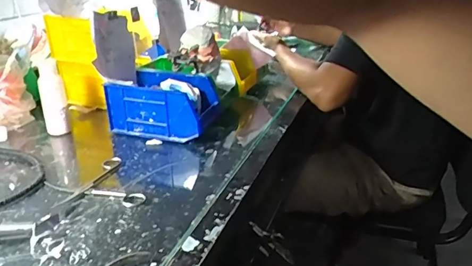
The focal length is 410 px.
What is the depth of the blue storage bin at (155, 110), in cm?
70.9
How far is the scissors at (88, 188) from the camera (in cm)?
54.1
